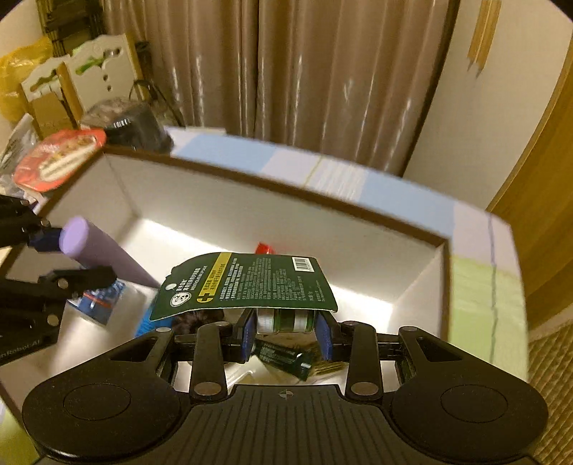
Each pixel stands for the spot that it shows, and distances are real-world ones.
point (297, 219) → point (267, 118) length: 1.249 meters
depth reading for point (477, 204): 0.425 meters
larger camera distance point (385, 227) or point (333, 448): Point (385, 227)
